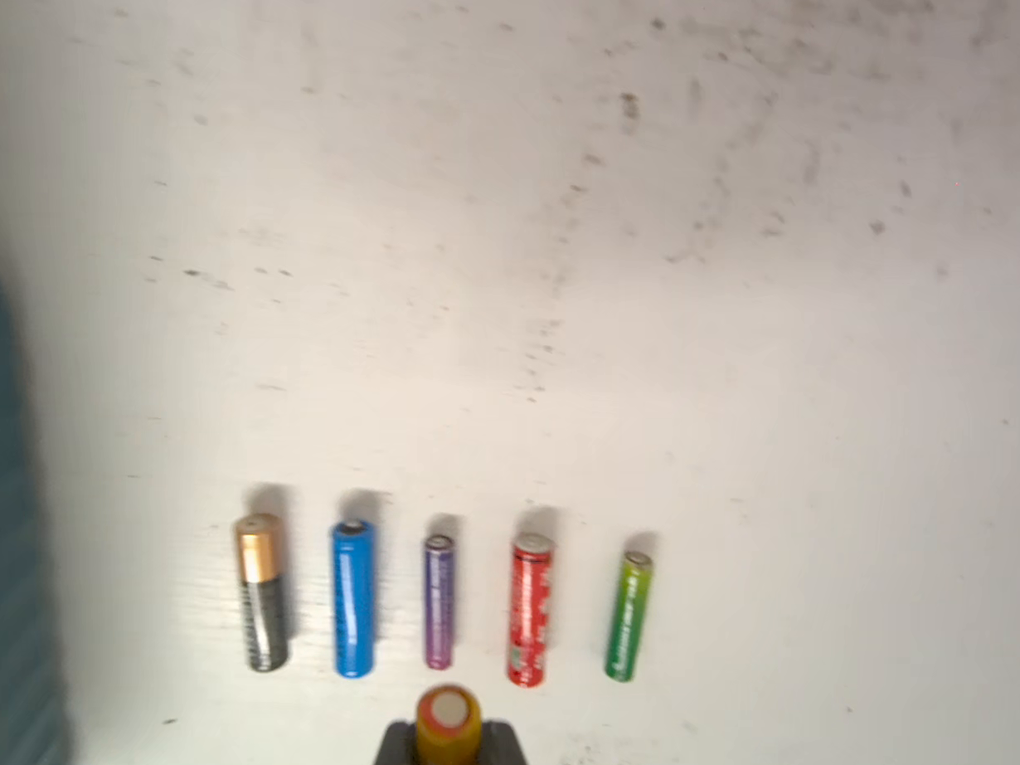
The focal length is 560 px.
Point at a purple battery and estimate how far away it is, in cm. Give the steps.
Position in the image: (441, 547)
Opposite edges: (439, 534), (439, 669)
Span in pixels = 669 - 534 = 135 px
Physical span ≈ 4.5 cm
Depth = focal length * physical span / span in pixels = 560 * 4.5 / 135 = 18.7 cm
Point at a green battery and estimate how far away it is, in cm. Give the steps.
Position in the image: (634, 564)
Opposite edges: (617, 681), (639, 552)
Span in pixels = sqrt((639 - 617)^2 + (681 - 552)^2) = 131 px
Physical span ≈ 4.5 cm
Depth = focal length * physical span / span in pixels = 560 * 4.5 / 131 = 19.2 cm
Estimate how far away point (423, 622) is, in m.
0.189
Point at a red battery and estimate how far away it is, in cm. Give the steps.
Position in the image: (529, 550)
Opposite edges: (527, 686), (533, 534)
Span in pixels = sqrt((533 - 527)^2 + (686 - 534)^2) = 152 px
Physical span ≈ 5.0 cm
Depth = focal length * physical span / span in pixels = 560 * 5.0 / 152 = 18.4 cm
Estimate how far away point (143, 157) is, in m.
0.152
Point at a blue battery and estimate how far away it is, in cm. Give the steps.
Position in the image: (352, 533)
Opposite edges: (352, 519), (357, 677)
Span in pixels = sqrt((357 - 352)^2 + (677 - 519)^2) = 158 px
Physical span ≈ 5.1 cm
Depth = focal length * physical span / span in pixels = 560 * 5.1 / 158 = 18.1 cm
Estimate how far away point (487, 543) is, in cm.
18.7
